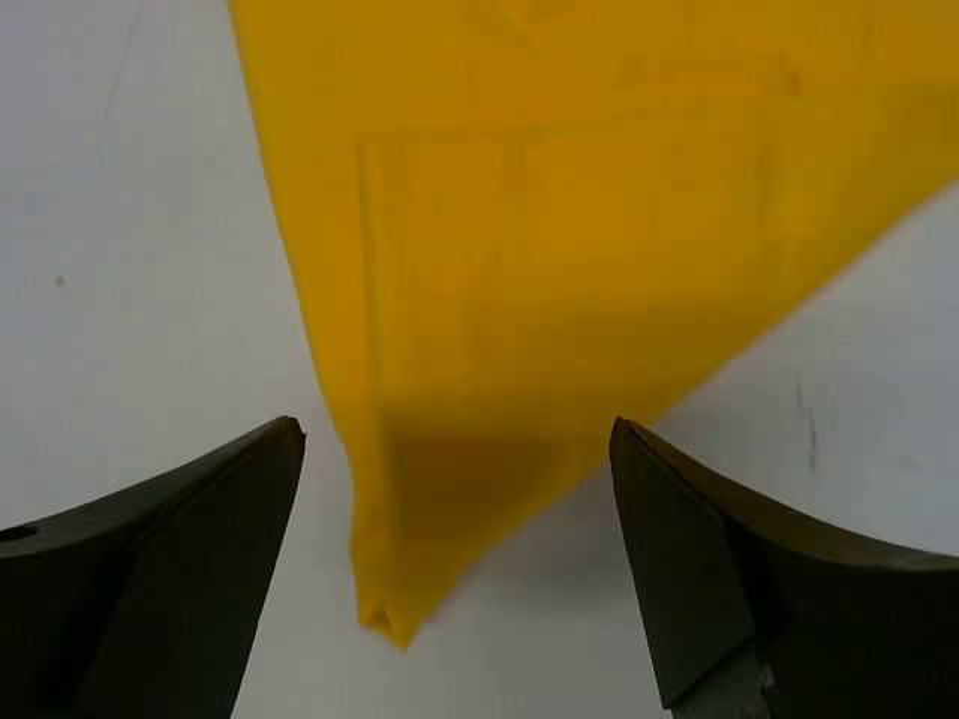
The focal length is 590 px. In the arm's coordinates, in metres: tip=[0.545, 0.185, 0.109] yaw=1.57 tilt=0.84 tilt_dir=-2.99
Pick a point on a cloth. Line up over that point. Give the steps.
Cloth: pixel (550, 205)
Going straight down, the gripper lands at: (498, 399)
Gap right in the picture ≈ 0.019 m
Gap up in the picture ≈ 0.074 m
Picture right, in the arm's axes = (cos(yaw), sin(yaw)) = (cos(1.57), sin(1.57)) = (0.001, 1.000)
Picture up, in the arm's axes = (-sin(yaw), cos(yaw)) = (-1.000, 0.001)
Move = gap right × picture right + gap up × picture up = 0.019 × (0.001, 1.000) + 0.074 × (-1.000, 0.001) = (-0.074, 0.019) m
New position = tip + move = (0.545, 0.185) + (-0.074, 0.019) = (0.471, 0.204) m
Length of the move = √((-0.074)² + 0.019²) = 0.076 m
Lined up already (within 0.02 m)? 0.076 ≥ 0.02, so no
